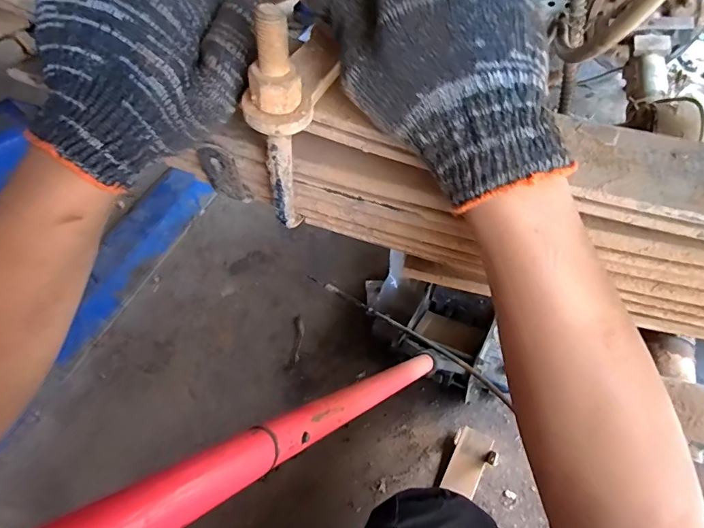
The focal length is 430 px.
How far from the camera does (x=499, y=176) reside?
17.6 centimetres

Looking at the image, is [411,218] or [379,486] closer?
[411,218]

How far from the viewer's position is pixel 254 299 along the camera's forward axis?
1.167 metres

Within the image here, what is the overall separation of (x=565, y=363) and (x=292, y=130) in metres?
0.174

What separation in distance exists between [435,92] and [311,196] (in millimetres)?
130

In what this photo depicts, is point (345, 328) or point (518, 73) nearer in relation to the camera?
point (518, 73)

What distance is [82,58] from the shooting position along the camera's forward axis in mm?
231

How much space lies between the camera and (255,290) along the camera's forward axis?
1185mm

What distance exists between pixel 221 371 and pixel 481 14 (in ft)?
3.295

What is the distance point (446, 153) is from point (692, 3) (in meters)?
1.426

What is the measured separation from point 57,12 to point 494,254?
0.249 metres

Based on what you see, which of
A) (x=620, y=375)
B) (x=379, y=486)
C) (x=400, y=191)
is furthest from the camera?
(x=379, y=486)

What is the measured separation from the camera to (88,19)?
0.227 meters

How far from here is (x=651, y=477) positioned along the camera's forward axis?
168mm

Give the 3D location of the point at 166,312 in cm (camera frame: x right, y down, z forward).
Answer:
(-46.4, 12.3, 113.5)

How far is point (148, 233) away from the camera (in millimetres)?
1334

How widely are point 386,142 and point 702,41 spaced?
2.420 meters

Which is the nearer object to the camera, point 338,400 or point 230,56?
point 230,56

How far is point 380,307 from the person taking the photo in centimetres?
106.0

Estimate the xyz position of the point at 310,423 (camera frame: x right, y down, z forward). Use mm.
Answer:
(-34, 137, 373)

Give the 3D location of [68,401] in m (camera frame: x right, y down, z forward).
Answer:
(-0.630, 0.308, 1.027)

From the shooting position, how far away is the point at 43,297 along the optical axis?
0.262 m

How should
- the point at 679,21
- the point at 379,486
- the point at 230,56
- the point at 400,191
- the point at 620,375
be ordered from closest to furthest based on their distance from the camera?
the point at 620,375 < the point at 230,56 < the point at 400,191 < the point at 379,486 < the point at 679,21
